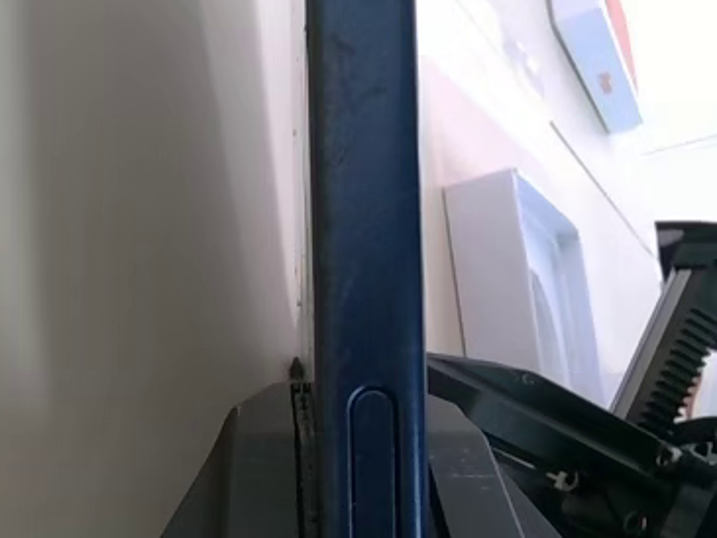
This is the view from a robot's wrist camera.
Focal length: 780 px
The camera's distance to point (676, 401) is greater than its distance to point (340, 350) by 10.7 centimetres.
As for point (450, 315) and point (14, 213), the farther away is point (450, 315).
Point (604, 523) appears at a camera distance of 14.8 centimetres.
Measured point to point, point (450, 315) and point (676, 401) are 7.7 centimetres apart.
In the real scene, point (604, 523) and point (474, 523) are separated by 9.1 centimetres, point to point.
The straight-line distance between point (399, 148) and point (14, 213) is 5.1 centimetres.
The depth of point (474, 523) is 6.8 centimetres.
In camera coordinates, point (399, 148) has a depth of 6.6 centimetres.
